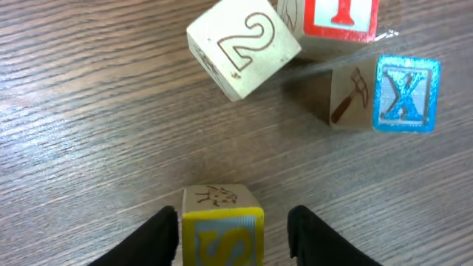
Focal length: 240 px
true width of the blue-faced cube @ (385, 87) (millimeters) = 29
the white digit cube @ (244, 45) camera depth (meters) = 0.082
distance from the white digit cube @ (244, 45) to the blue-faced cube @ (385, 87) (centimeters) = 5.7
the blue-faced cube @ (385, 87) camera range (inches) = 3.6
